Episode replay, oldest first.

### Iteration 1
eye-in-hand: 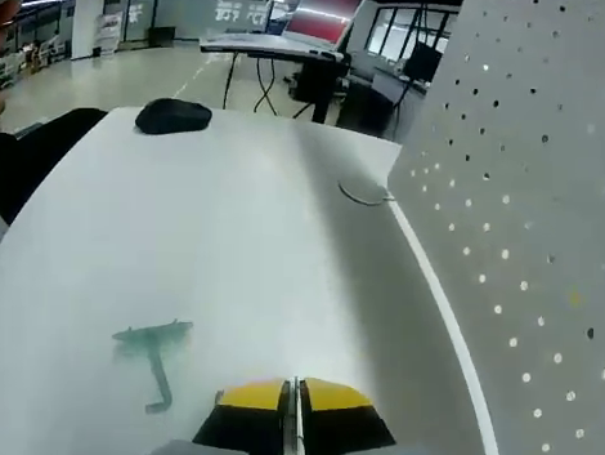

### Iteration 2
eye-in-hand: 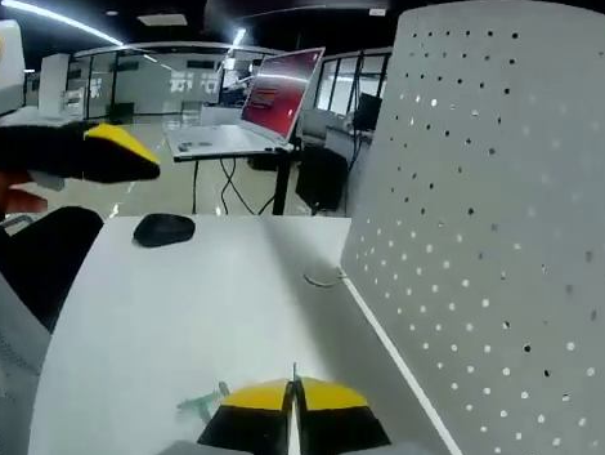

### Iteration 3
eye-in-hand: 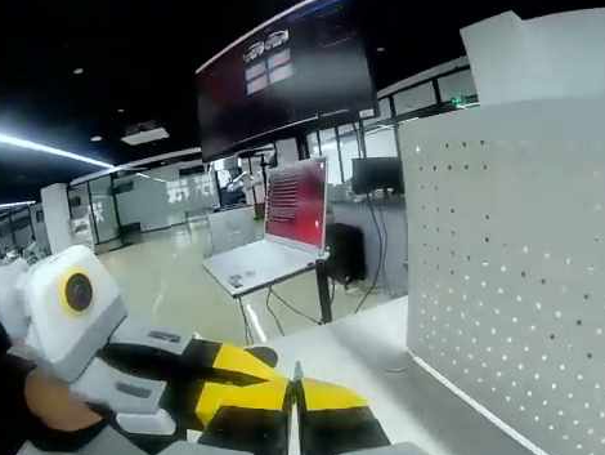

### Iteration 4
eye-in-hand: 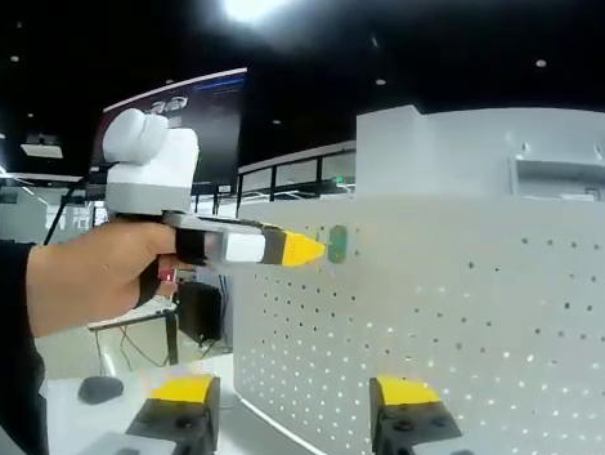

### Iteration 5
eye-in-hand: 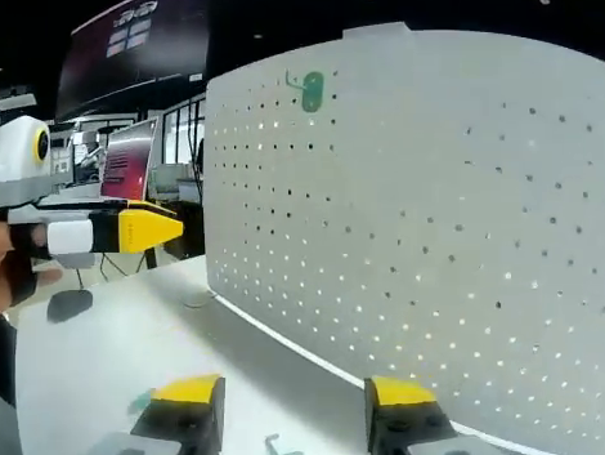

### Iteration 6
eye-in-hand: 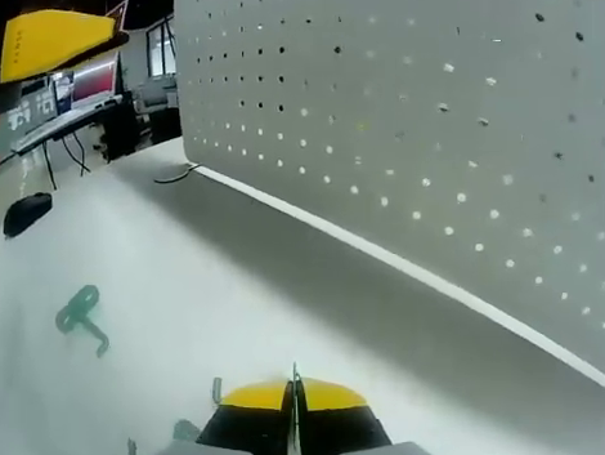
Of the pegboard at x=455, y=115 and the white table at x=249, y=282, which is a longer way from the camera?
The white table
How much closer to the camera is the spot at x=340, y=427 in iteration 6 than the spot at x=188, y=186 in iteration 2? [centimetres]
268.0 cm
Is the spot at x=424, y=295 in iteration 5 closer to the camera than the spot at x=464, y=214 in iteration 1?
Nope
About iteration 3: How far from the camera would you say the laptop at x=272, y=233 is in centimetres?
89.1 cm
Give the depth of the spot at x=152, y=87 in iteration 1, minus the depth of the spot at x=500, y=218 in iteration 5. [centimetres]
252.3 cm
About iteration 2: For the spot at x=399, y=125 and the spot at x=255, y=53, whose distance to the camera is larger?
The spot at x=255, y=53
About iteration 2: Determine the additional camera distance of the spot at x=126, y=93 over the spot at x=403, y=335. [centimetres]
409.4 cm
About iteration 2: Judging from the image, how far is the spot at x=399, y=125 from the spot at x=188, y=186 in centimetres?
282.7 cm
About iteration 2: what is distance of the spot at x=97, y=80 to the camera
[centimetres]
388.3 cm
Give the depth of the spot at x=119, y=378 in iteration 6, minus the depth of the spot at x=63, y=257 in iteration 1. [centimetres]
-2.3 cm
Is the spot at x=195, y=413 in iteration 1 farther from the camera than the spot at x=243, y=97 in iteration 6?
Nope
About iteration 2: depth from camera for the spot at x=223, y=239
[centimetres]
42.5 cm
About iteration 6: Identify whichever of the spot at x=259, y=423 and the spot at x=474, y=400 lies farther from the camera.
The spot at x=474, y=400
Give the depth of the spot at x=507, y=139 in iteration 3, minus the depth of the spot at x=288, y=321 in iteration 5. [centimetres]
-13.7 cm
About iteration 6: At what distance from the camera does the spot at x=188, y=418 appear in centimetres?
10.4 cm
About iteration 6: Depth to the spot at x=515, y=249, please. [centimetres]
13.6 cm
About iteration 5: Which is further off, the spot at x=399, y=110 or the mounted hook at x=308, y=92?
The mounted hook at x=308, y=92
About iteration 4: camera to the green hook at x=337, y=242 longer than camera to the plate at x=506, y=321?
Yep
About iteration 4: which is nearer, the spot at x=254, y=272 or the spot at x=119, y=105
The spot at x=254, y=272
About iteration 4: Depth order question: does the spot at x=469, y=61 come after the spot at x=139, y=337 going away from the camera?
Nope
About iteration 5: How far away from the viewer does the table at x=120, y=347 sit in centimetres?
28.8 cm
